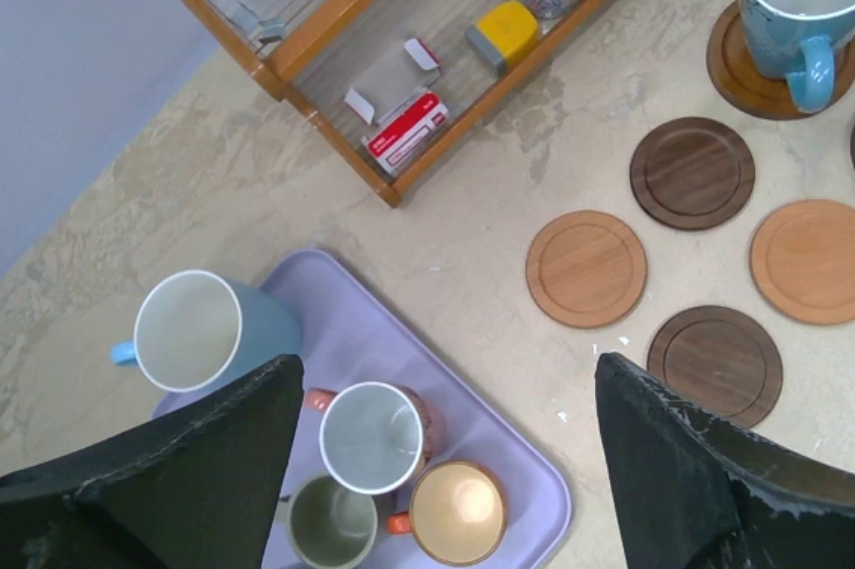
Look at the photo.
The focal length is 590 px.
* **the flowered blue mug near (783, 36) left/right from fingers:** right by 19.7 centimeters
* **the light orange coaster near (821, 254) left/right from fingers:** right by 24.9 centimeters
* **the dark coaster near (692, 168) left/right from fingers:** right by 17.0 centimeters
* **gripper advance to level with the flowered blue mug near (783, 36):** 26.4 centimeters
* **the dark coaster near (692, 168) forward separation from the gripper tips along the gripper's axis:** 27.1 centimeters
